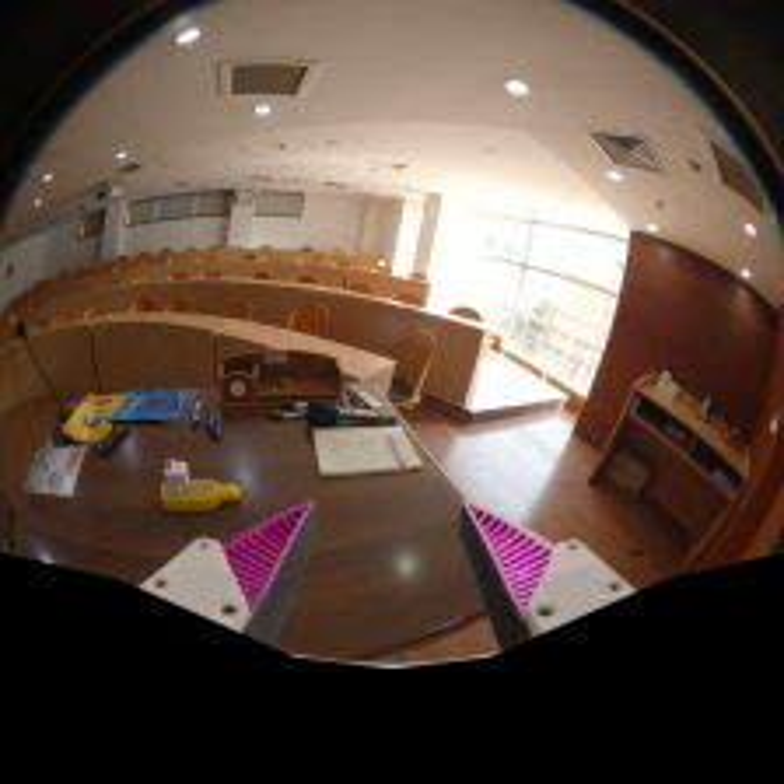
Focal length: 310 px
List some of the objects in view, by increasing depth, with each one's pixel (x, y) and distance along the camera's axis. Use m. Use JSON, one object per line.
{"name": "yellow bottle", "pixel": [204, 495], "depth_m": 0.500}
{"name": "open notebook", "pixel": [341, 449], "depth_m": 0.765}
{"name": "blue book", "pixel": [169, 404], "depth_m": 0.782}
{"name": "wooden desk organizer", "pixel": [257, 376], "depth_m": 0.858}
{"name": "wooden chair", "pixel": [411, 358], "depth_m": 2.471}
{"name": "wooden chair", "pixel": [239, 309], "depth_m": 2.642}
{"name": "wooden chair", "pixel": [313, 320], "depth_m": 2.946}

